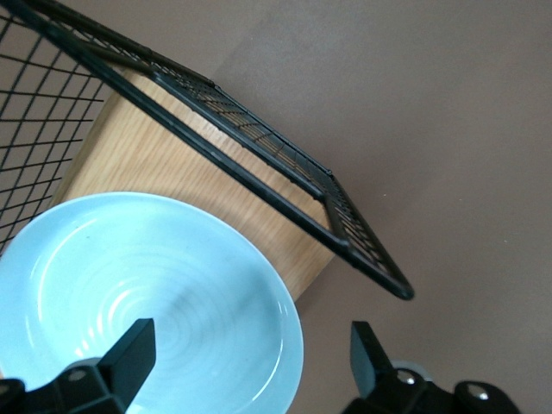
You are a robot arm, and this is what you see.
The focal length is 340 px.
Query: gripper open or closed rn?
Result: open
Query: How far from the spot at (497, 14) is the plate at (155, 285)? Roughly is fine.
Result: 363 millimetres
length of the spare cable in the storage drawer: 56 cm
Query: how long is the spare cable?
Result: 56 cm
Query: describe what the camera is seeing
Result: A shiny light blue plate in front of a wooden board and a black wire mesh rack or basket, over a plain brownish surface, with black gripper fingers at the bottom edge.
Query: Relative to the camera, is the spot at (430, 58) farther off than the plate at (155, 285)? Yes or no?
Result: yes
